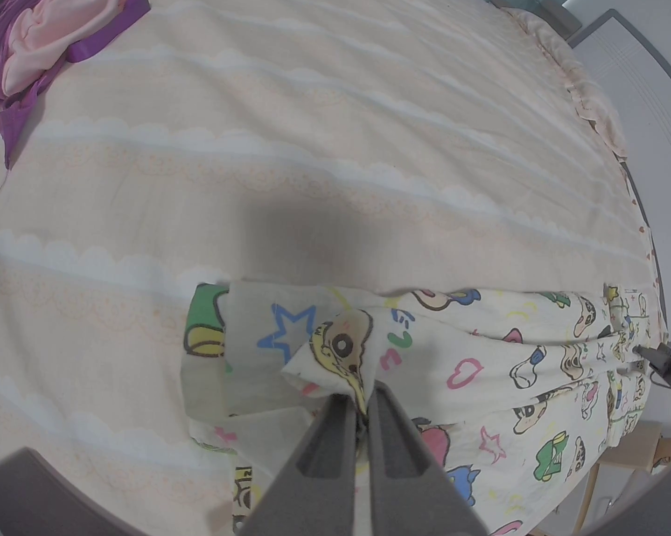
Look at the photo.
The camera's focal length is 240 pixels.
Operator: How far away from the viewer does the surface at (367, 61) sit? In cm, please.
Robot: 16.4
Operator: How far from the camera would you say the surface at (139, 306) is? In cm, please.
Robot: 9.1
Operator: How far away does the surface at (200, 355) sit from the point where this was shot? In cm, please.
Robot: 8.2
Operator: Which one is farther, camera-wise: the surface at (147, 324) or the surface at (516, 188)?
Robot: surface at (516, 188)
